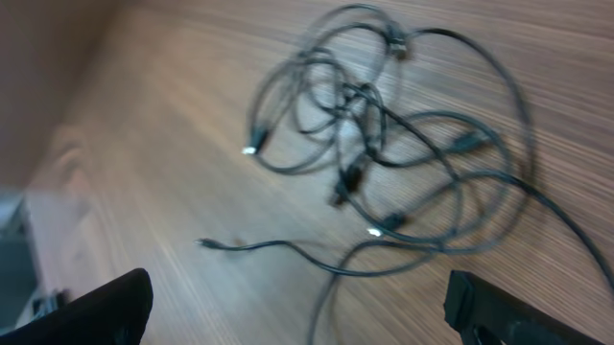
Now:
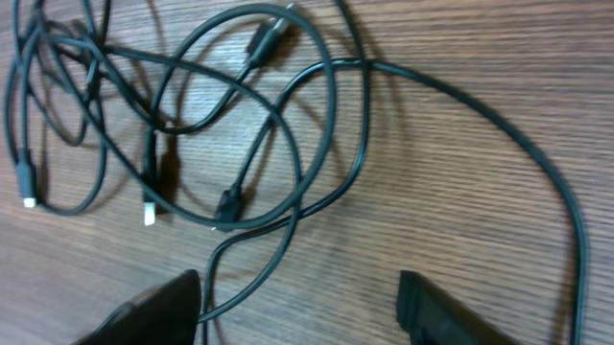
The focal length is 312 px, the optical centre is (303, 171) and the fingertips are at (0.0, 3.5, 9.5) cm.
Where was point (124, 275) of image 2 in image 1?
[287, 224]
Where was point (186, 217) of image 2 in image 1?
[356, 213]
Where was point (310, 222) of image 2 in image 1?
[439, 260]
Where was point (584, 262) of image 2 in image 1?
out of view
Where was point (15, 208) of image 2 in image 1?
[236, 147]
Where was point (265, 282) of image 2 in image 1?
[386, 277]
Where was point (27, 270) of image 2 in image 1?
[221, 186]
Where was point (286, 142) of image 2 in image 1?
[450, 206]
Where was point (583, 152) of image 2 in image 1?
out of view
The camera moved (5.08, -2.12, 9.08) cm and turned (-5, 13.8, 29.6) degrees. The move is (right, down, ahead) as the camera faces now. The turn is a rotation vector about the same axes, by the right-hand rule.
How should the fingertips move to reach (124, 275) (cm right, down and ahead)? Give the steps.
Match in image 1: (287, 224)
Lens distortion: small
Corrected for the turn = (287, 224) rotated by (5, -13.8, -29.6) degrees = (236, 219)
Shift in x = 236 - 124 = 112 px
Pixels from centre = 236 - 303 = -67 px
Depth = (focal length × move right - pixels from centre × move ahead) / shift = (312 × 5.08 - (-67) × 9.08) / 112 = (1584.96 - (-608.36)) / 112 = 2193.32 / 112 = 19.6 cm
Right of the camera ≈ -11.4 cm
Down from the camera ≈ 6.6 cm
From the fingertips = (right, down, depth) - fingertips = (-11.4, 6.6, 19.6) - (0.0, 3.5, 9.5) = (-11.4, 3.1, 10.1) cm
Is that point where the fingertips would close? no
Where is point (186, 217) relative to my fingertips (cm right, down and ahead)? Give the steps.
Match in image 1: (356, 213)
Lens distortion: small
Corrected for the turn = (356, 213) rotated by (5, -13.8, -29.6) degrees = (290, 174)
Shift in x = 290 - 186 = 104 px
Pixels from centre = 290 - 303 = -13 px
Depth = (focal length × move right - pixels from centre × move ahead) / shift = (312 × 5.08 - (-13) × 9.08) / 104 = (1584.96 - (-118.04)) / 104 = 1703 / 104 = 16.4 cm
Right of the camera = (x - centre x) × depth / focal length = (186 - 303) × 16.4 / 312 = -6.1 cm
Down from the camera = (y - centre y) × depth / focal length = (217 - 171) × 16.4 / 312 = 2.4 cm
From the fingertips = (right, down, depth) - fingertips = (-6.1, 2.4, 16.4) - (0.0, 3.5, 9.5) = (-6.1, -1.1, 6.9) cm
Is that point where the fingertips would close? no
